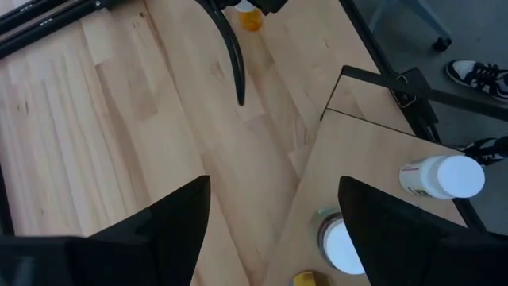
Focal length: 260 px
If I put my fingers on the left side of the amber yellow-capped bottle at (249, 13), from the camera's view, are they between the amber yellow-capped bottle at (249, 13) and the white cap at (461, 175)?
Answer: No
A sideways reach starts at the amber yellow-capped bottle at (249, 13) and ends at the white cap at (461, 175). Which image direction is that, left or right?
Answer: Right
